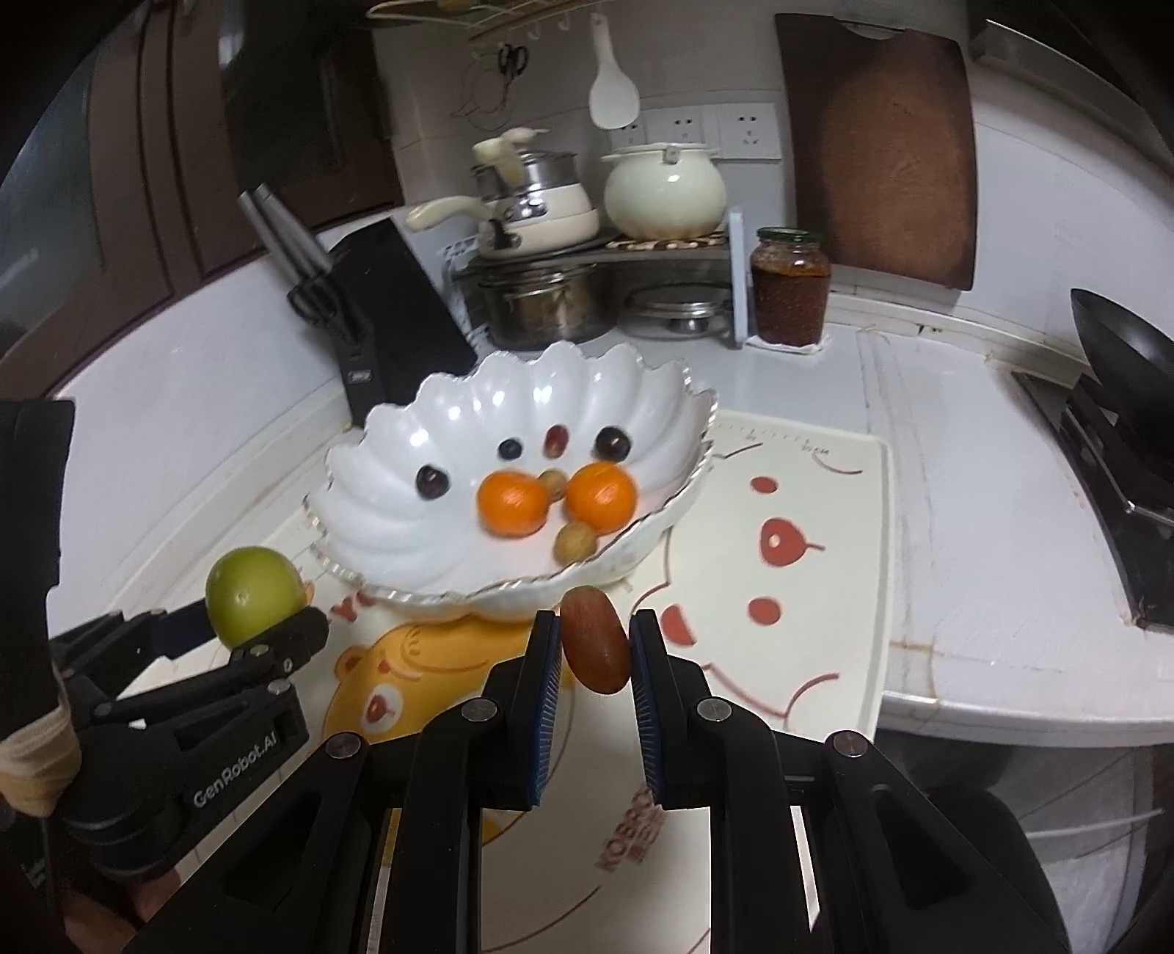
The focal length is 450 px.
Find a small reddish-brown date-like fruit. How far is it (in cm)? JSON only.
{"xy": [595, 650], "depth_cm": 10.8}
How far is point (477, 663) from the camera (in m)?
0.24
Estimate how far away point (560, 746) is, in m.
0.20
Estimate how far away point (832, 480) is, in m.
0.31
